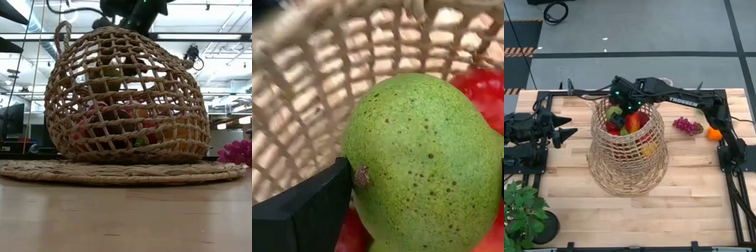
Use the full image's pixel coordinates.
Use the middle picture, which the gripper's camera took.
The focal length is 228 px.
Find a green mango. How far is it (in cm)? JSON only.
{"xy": [422, 161], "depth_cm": 8.5}
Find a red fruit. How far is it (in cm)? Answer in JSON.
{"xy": [502, 105], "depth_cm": 15.5}
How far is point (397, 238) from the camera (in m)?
0.09
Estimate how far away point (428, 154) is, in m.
0.09
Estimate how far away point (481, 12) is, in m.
0.13
